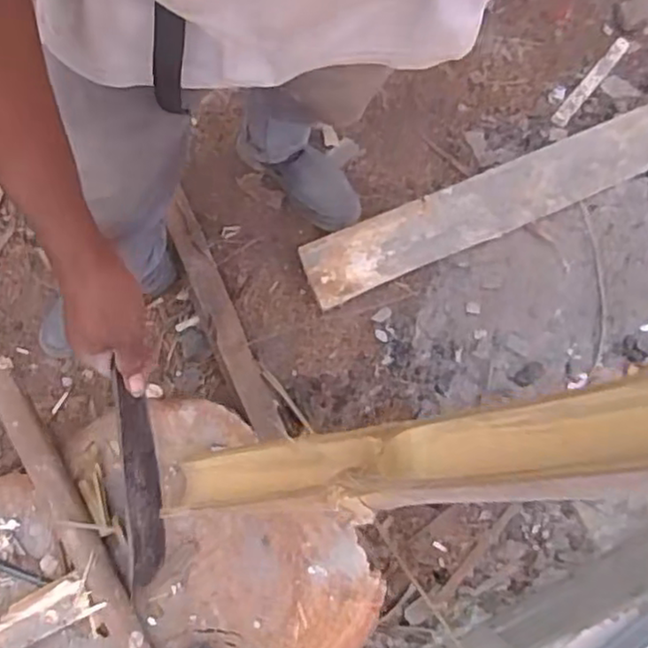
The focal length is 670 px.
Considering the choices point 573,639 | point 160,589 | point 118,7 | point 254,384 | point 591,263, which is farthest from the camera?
point 591,263

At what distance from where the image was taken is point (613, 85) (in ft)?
4.48

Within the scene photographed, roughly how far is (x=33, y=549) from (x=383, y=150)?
38.06 inches

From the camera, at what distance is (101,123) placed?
0.61m

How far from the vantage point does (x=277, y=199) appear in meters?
1.26

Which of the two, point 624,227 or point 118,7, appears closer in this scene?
point 118,7

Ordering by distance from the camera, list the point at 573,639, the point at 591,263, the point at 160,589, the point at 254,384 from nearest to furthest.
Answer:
the point at 160,589 → the point at 573,639 → the point at 254,384 → the point at 591,263

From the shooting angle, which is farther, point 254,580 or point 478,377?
point 478,377

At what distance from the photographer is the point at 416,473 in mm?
363

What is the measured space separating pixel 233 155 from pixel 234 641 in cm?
91.2

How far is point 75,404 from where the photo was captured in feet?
3.67

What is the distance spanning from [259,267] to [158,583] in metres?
0.72

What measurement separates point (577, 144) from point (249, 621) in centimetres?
103.9

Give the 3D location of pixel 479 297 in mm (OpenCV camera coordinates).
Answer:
(269, -47, 1249)

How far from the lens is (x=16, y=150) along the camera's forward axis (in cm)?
40.4

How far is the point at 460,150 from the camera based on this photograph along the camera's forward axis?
1.30 meters

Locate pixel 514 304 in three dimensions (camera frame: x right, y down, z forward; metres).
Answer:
(0.332, -0.036, 1.260)

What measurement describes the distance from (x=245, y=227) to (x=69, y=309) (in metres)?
0.77

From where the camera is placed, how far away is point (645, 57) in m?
1.39

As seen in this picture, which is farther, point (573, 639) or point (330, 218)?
point (330, 218)

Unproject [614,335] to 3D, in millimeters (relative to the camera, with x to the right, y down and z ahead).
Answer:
(507, 21, 1281)

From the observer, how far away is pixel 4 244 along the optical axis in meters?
1.18

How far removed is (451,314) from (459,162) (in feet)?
0.95
